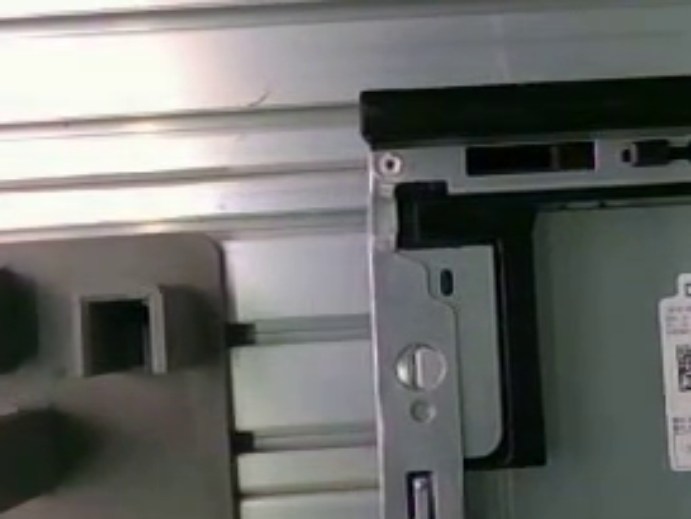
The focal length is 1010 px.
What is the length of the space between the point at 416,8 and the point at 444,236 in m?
0.196

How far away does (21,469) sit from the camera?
0.358 metres

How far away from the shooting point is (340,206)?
381 mm

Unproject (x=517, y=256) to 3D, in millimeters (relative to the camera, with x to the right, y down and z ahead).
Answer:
(36, -1, 205)

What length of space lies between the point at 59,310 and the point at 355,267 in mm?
110

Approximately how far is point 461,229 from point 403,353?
0.028m

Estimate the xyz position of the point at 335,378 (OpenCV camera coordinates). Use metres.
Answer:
(-0.003, 0.044, 0.378)

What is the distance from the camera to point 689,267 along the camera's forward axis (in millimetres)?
210

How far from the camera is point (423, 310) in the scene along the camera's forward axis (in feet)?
0.668

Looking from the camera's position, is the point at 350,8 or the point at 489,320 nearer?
the point at 489,320

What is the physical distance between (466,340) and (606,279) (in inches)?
1.38

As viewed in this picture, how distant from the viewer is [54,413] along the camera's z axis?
1.263ft

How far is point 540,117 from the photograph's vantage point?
0.204 m

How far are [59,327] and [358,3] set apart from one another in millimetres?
164

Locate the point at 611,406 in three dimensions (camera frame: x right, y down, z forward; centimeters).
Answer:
(5.7, 3.2, 21.1)

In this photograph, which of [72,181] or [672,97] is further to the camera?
[72,181]

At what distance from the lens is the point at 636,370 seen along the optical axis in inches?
8.31

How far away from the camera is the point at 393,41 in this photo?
0.381 metres

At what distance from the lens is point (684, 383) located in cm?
21.0

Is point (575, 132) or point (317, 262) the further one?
point (317, 262)

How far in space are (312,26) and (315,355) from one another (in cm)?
12.4
